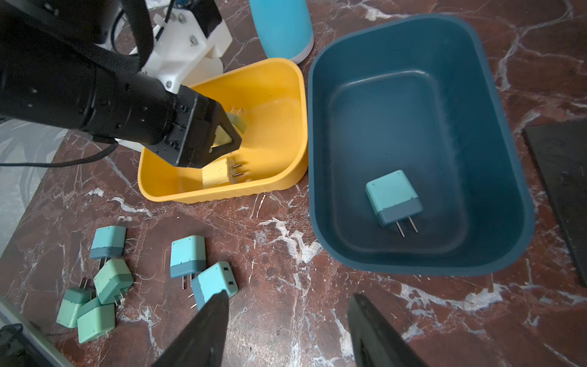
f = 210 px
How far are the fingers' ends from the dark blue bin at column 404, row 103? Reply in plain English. Approximately 0.268 metres.
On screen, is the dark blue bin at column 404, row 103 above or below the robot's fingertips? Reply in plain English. The dark blue bin at column 404, row 103 appears above the robot's fingertips in the 2D image.
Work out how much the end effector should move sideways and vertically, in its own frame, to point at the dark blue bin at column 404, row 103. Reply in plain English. You'd move 0.148 metres to the right and 0.057 metres up.
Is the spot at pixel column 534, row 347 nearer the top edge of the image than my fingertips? No.
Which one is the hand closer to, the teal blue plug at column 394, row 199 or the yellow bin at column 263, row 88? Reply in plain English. The teal blue plug, it's closer.
